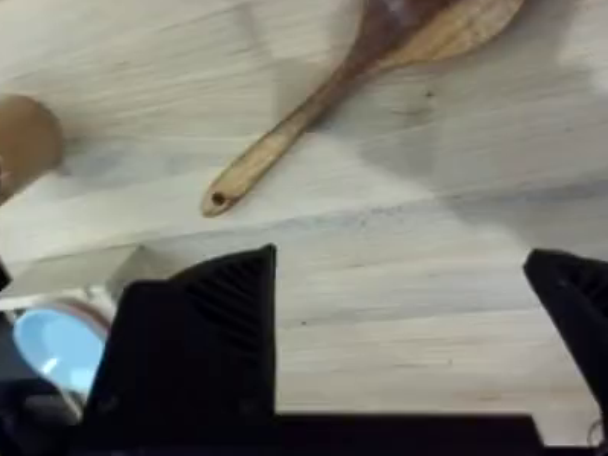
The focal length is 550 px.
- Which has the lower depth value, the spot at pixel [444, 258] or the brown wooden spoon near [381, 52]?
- the brown wooden spoon near [381, 52]
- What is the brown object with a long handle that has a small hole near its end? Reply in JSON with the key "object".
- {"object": "wooden spoon"}
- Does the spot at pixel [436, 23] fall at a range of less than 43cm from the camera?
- yes
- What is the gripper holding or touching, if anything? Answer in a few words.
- Nothing, it's empty.
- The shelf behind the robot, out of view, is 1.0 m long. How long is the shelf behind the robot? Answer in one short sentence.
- The shelf behind the robot is 1.0 m long.
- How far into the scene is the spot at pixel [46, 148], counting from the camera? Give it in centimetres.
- ~37.3cm
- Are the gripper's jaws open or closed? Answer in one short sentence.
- The gripper's jaws are open.
